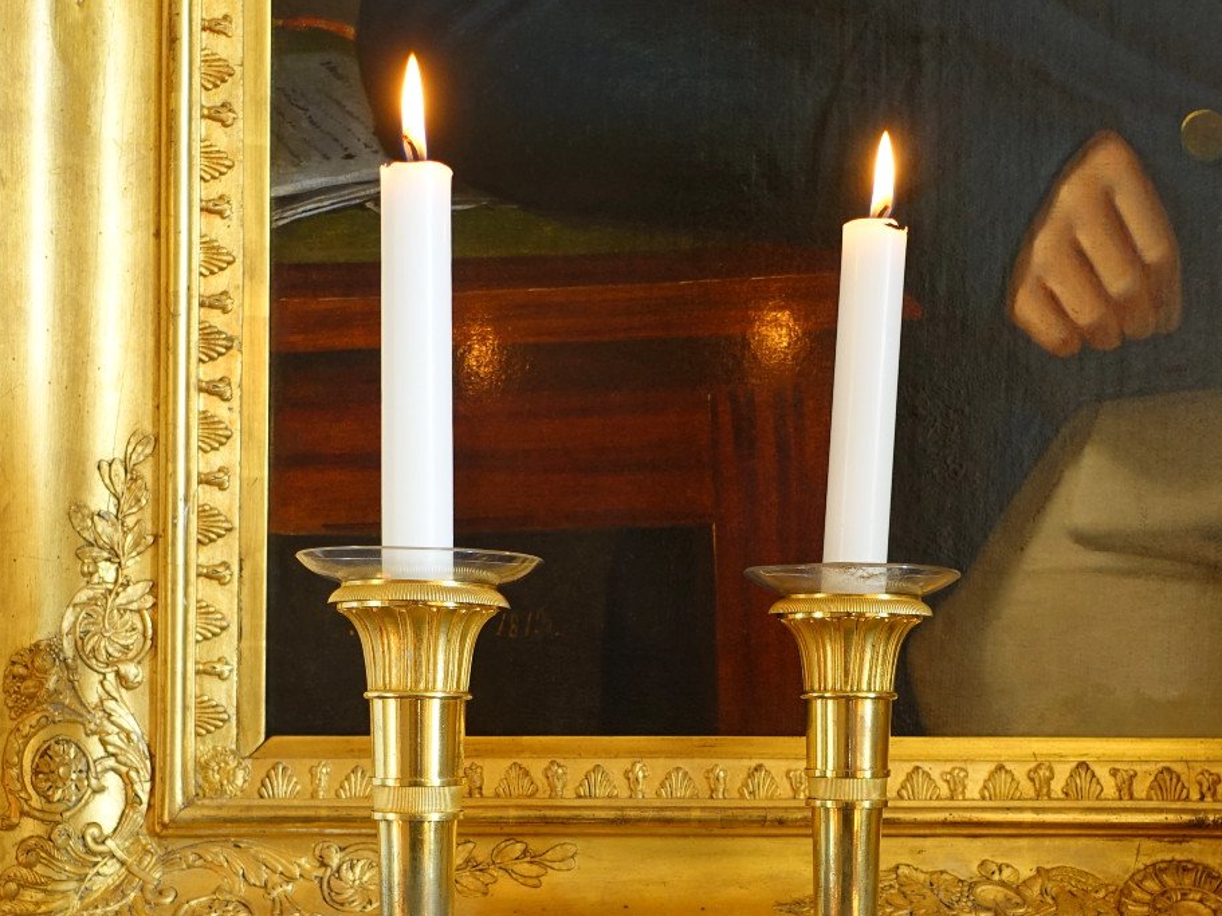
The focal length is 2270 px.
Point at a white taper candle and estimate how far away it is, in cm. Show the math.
Position in the image: (415, 338)
Edges: (415, 58), (419, 546)
Size in pixels = sqrt((419 - 415)^2 + (546 - 58)^2) = 488 px
True size ≈ 15.3 cm
Distance = focal length * true size / size in pixels = 2270 * 15.3 / 488 = 71.2 cm
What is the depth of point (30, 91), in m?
0.923
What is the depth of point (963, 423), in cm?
94.3
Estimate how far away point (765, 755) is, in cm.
94.1
